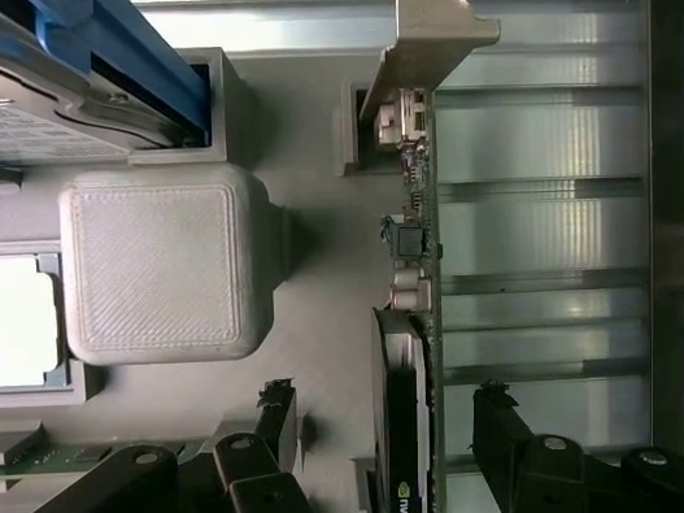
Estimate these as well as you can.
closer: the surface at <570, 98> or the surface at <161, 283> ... the surface at <161, 283>
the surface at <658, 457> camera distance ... 9cm
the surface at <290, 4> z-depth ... 21cm
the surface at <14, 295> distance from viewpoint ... 20cm
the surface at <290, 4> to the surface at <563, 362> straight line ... 19cm
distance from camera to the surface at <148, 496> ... 9cm
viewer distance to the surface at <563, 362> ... 22cm
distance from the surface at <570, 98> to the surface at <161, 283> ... 20cm
